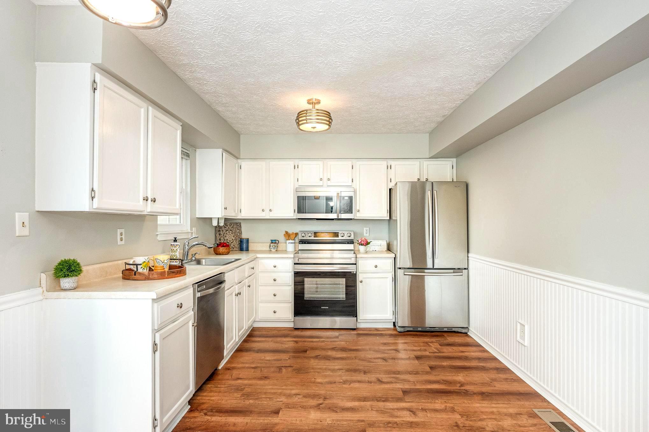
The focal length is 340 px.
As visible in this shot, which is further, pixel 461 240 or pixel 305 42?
pixel 461 240

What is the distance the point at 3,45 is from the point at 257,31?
1266 millimetres

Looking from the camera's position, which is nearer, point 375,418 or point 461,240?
point 375,418

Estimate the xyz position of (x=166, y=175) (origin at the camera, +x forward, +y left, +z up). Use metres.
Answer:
(2.56, 1.20, 0.31)

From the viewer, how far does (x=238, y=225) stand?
15.9 feet

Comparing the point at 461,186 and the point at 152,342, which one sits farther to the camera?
the point at 461,186

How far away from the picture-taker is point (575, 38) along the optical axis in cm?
178

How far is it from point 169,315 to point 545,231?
2.74 metres

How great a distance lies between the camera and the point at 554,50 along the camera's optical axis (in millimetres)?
1941

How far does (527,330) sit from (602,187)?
1.32 metres

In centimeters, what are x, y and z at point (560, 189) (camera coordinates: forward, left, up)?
(243, -171, 19)

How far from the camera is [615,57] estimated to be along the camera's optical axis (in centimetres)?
175

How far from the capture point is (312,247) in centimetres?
468

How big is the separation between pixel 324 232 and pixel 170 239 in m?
2.14

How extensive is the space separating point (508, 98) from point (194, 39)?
2217mm

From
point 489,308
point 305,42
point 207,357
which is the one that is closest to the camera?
point 305,42

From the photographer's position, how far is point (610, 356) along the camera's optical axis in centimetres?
196

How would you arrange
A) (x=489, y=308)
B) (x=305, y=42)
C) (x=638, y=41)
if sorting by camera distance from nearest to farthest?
(x=638, y=41)
(x=305, y=42)
(x=489, y=308)

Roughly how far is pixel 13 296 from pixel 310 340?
105 inches

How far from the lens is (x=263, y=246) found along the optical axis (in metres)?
4.88

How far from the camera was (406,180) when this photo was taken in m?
4.55

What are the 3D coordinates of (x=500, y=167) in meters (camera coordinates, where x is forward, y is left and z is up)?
(3.29, -1.72, 0.47)

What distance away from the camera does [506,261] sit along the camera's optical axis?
3152 mm
